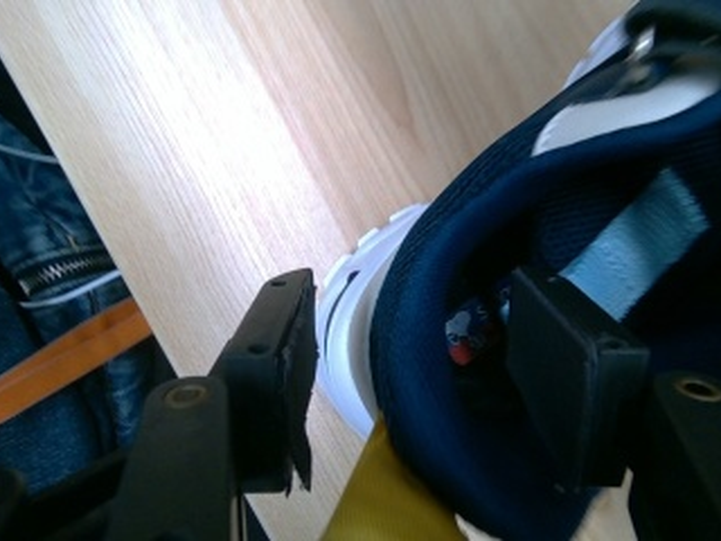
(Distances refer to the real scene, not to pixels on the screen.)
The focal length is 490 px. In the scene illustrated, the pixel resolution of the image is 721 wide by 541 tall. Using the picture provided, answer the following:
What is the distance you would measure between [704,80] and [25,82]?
218 millimetres

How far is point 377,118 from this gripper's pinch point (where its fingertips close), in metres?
0.088

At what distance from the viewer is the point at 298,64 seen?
0.177 m

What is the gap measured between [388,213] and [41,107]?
13.8cm

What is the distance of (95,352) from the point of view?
0.695 ft

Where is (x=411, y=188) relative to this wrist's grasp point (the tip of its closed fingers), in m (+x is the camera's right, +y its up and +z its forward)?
(0.006, 0.036, 0.064)

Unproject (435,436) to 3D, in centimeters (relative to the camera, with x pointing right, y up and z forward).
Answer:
(1.3, -2.8, 8.3)

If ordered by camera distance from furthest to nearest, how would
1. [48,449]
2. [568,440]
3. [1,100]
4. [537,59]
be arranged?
[1,100]
[48,449]
[537,59]
[568,440]

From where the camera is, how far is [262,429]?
73 mm

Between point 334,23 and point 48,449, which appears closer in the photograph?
point 334,23

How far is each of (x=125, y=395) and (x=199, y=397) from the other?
186 mm

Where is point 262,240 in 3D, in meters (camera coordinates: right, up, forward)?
(-0.036, 0.011, 0.182)

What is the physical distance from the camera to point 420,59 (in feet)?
0.565

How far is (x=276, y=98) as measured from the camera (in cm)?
17.8

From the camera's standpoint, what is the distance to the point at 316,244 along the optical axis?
18.0 centimetres

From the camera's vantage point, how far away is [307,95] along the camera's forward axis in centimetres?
17.7

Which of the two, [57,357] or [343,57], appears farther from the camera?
[57,357]

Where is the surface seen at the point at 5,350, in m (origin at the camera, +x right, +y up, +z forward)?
(-0.135, -0.030, 0.189)

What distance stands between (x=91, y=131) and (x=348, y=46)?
4.00 inches

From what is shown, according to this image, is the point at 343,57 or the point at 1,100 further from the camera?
the point at 1,100

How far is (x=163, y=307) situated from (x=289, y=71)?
0.327ft

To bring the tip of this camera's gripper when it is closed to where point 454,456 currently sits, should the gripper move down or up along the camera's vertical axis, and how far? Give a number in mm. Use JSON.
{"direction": "down", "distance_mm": 25}

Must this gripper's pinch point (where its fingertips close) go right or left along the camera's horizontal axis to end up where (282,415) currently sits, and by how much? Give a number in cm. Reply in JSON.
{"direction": "left", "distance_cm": 2.3}

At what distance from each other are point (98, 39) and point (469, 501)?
0.199 meters

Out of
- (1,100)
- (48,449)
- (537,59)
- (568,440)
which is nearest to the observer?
(568,440)

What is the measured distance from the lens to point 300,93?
6.98 inches

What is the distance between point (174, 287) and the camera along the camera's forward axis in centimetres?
18.7
